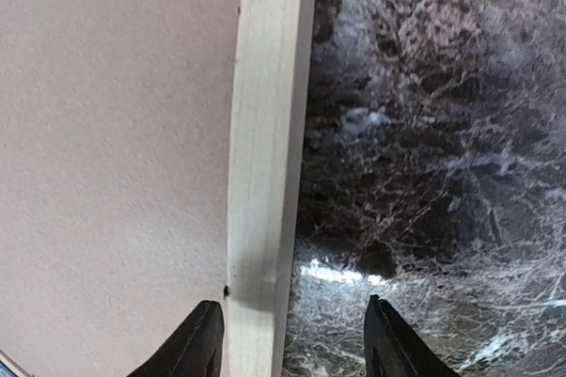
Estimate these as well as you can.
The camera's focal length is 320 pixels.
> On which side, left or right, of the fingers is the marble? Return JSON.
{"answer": "right"}
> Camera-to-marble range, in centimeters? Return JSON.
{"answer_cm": 10.8}
